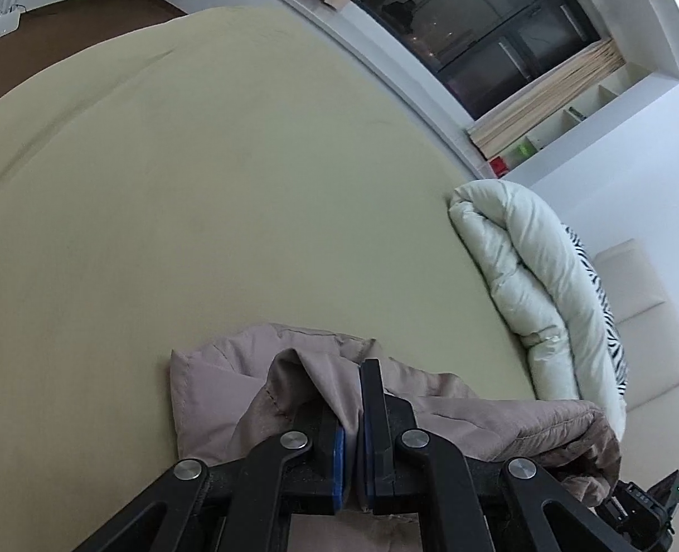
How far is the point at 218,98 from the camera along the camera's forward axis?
481 mm

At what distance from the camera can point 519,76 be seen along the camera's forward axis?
254.6 cm

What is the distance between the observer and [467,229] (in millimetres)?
1004

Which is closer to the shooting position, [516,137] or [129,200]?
[129,200]

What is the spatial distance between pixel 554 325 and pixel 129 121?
1083mm

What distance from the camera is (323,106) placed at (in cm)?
76.4

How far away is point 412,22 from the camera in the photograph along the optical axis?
7.734 feet

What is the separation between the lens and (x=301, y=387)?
0.354 feet

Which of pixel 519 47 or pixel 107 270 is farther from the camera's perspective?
pixel 519 47

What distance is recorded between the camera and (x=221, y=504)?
0.205 feet

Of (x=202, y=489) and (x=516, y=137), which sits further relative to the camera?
(x=516, y=137)

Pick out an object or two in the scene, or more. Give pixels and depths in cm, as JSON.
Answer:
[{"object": "mauve padded coat", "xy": [231, 387], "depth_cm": 25.1}, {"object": "beige bed", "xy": [198, 203], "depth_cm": 36.1}]

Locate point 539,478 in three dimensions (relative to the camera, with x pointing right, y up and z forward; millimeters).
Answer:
(44, -45, 58)

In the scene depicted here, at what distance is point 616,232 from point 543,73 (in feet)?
5.621

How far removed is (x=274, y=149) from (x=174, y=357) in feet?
1.249

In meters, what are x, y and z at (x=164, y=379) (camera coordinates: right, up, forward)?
(-0.147, -0.084, 0.253)

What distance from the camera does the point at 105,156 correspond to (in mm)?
296

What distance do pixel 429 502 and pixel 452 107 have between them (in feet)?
10.836
